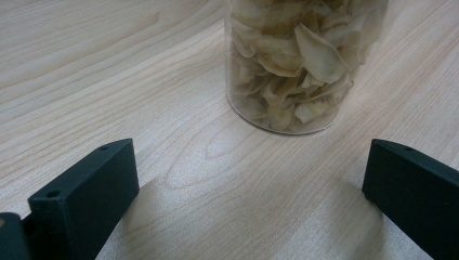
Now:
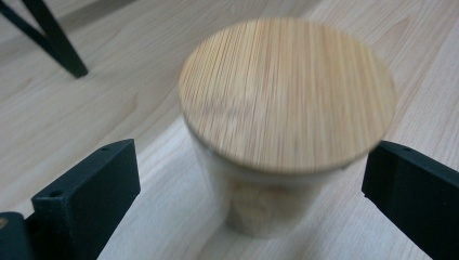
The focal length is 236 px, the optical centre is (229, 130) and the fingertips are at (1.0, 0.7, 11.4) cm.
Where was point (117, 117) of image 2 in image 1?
[137, 26]
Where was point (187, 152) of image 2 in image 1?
[207, 58]
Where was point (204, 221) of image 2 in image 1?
[219, 114]
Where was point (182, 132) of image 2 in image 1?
[202, 43]
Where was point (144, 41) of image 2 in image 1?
out of view
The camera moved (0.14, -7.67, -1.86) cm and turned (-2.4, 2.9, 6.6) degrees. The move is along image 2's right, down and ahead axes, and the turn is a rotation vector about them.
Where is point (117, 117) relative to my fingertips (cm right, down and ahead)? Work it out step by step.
In image 1: (137, 26)
Lens distortion: small
With the camera's turn undone = (137, 26) rotated by (2.4, -2.9, -6.6) degrees = (109, 24)
Shift in y = 24 - 117 = -93 px
Pixels from centre = 24 - 130 = -106 px
Depth = (focal length * move down - pixels from centre * move ahead) / shift = (236 * (-7.67) - (-106) * (-1.86)) / (-93) = (-1810.12 - 197.16) / (-93) = -2007.28 / (-93) = 21.6 cm
Right of the camera = (x - centre x) * depth / focal length = (117 - 229) * 21.6 / 236 = -10.3 cm
Down from the camera = (y - centre y) * depth / focal length = (117 - 130) * 21.6 / 236 = -1.2 cm
Offset = (right, down, depth) - fingertips = (-10.3, -1.2, 21.6) - (1.0, 0.7, 11.4) = (-11.3, -1.9, 10.2) cm
Would the fingertips close on that exact spot? no
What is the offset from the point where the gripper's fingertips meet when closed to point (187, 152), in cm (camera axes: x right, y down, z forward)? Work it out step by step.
In image 1: (207, 58)
Lens distortion: small
With the camera's turn undone = (207, 58) rotated by (2.4, -2.9, -6.6) degrees = (186, 50)
Shift in y = 50 - 152 = -102 px
Pixels from centre = 50 - 130 = -80 px
Depth = (focal length * move down - pixels from centre * move ahead) / shift = (236 * (-7.67) - (-80) * (-1.86)) / (-102) = (-1810.12 - 148.8) / (-102) = -1958.92 / (-102) = 19.2 cm
Right of the camera = (x - centre x) * depth / focal length = (187 - 229) * 19.2 / 236 = -3.4 cm
Down from the camera = (y - centre y) * depth / focal length = (152 - 130) * 19.2 / 236 = 1.8 cm
Offset = (right, down, depth) - fingertips = (-3.4, 1.8, 19.2) - (1.0, 0.7, 11.4) = (-4.4, 1.1, 7.8) cm
Would the fingertips close on that exact spot? no
